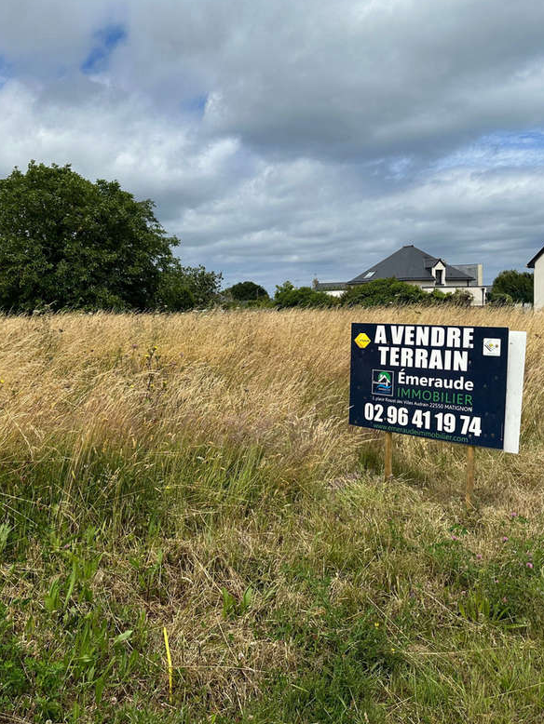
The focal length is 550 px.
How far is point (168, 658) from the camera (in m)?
2.24
